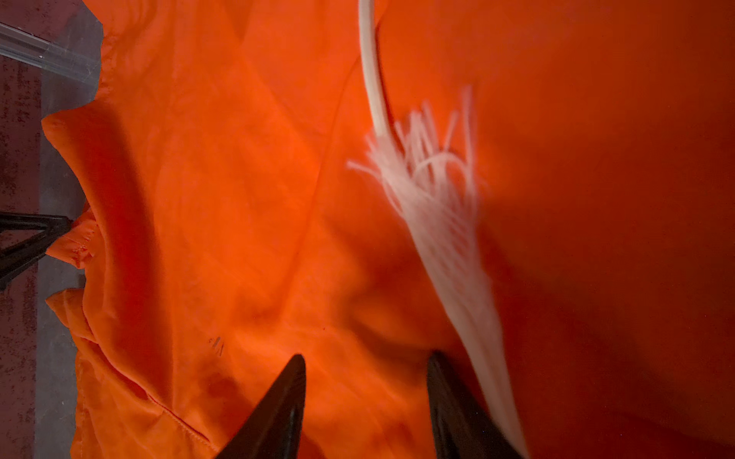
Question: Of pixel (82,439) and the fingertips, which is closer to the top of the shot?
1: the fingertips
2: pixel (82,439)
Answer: 1

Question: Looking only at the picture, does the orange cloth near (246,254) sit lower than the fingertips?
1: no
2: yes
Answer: 1

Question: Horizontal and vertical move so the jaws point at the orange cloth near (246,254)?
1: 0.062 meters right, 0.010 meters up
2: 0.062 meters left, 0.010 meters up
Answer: 2

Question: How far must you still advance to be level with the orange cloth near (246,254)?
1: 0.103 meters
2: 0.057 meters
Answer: 2

